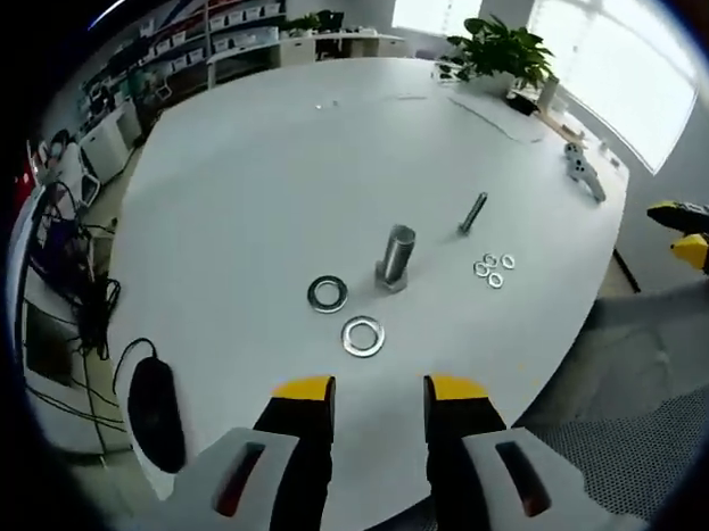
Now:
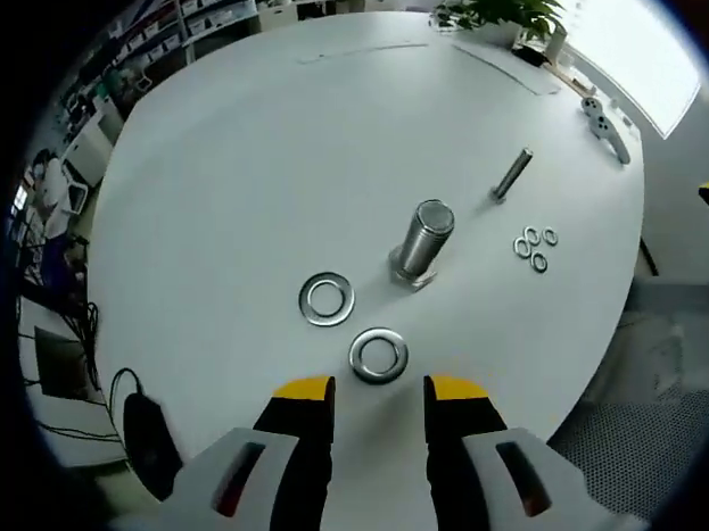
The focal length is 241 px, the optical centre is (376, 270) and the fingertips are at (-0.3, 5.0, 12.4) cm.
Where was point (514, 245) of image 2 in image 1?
[475, 267]
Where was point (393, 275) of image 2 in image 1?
[377, 282]
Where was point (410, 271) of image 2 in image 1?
[389, 277]
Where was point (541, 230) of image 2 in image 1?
[499, 256]
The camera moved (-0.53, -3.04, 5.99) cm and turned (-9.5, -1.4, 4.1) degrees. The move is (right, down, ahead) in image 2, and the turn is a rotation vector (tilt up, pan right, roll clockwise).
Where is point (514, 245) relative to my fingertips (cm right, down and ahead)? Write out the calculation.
In image 1: (475, 267)
Lens distortion: too large to triangulate
Estimated depth ≈ 17.6 cm
Right of the camera ≈ 11.6 cm
Down from the camera ≈ -2.1 cm
Offset = (right, down, depth) − fingertips = (11.6, -2.1, 17.6) − (-0.3, 5.0, 12.4) = (11.9, -7.1, 5.2) cm
Between the fingers? no
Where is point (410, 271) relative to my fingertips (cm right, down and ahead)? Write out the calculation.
In image 1: (389, 277)
Lens distortion: small
With the camera's turn undone = (389, 277) rotated by (9.5, 1.4, -4.1) degrees = (394, 236)
Parallax in y = 236 − 271 = -35 px
Pixels from centre = 236 − 270 = -34 px
Depth = (focal length × move down − pixels from centre × move ahead) / parallax = (241 × (-3.04) − (-34) × 5.99) / (-35) = (-732.64 − (-203.66)) / (-35) = -528.98 / (-35) = 15.1 cm
Right of the camera = (x − centre x) × depth / focal length = (410 − 376) × 15.1 / 241 = 2.1 cm
Down from the camera = (y − centre y) × depth / focal length = (271 − 270) × 15.1 / 241 = 0.1 cm
Offset = (right, down, depth) − fingertips = (2.1, 0.1, 15.1) − (-0.3, 5.0, 12.4) = (2.4, -4.9, 2.7) cm
Between the fingers? no
